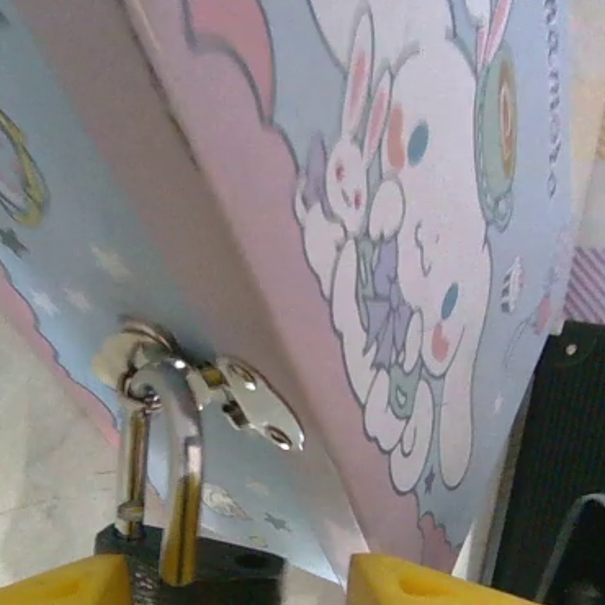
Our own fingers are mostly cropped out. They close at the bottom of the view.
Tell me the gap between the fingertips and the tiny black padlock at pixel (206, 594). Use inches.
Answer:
0.2 inches
